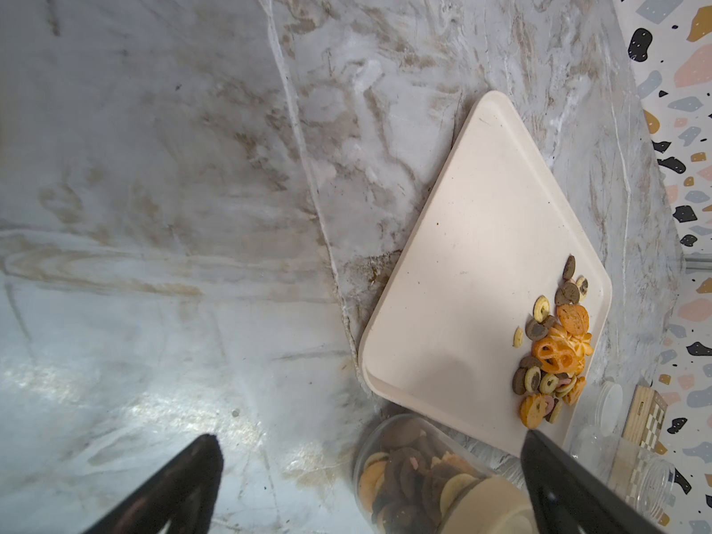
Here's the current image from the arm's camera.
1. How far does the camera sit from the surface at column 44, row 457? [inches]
About 5.8 in
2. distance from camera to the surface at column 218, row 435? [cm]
About 18.3 cm
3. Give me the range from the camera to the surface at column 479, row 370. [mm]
About 298 mm
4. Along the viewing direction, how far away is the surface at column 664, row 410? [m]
About 0.591 m
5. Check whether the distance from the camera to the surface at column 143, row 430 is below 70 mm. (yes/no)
No
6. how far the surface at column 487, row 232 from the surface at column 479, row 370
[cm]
About 13.2 cm
